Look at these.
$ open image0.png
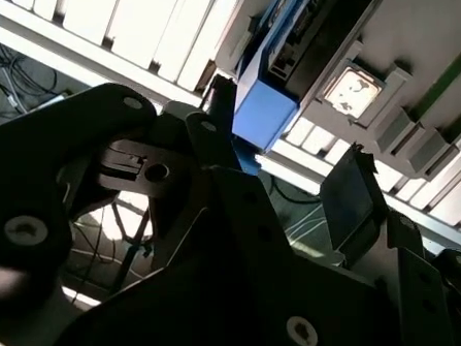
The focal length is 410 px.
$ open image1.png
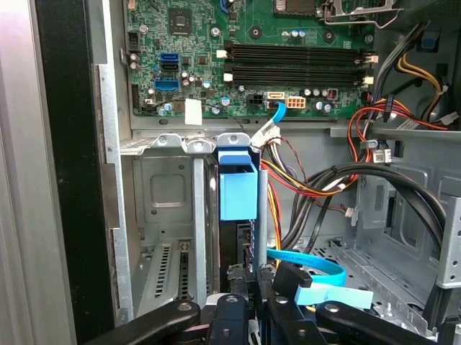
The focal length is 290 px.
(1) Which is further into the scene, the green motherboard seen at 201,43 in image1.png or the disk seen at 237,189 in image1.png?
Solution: The green motherboard lies farther out.
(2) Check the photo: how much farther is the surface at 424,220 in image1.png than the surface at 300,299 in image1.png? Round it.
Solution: Roughly 4in.
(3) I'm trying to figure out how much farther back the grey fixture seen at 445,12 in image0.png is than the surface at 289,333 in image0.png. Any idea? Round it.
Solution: Looks like 8in.
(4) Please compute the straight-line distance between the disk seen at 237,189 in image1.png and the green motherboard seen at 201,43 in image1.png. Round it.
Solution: Approximately 7in.
